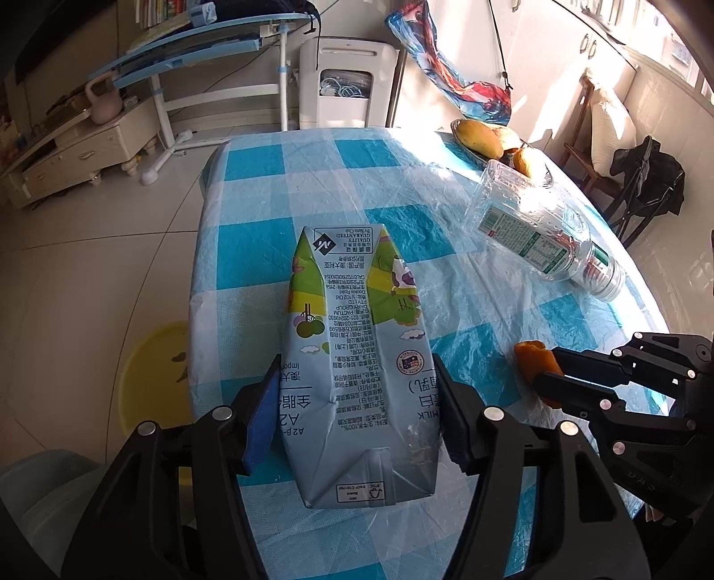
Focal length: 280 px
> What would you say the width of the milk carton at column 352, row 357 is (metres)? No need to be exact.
I'd put it at 0.06 m.
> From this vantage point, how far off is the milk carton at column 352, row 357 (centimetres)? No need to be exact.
11 cm, roughly.
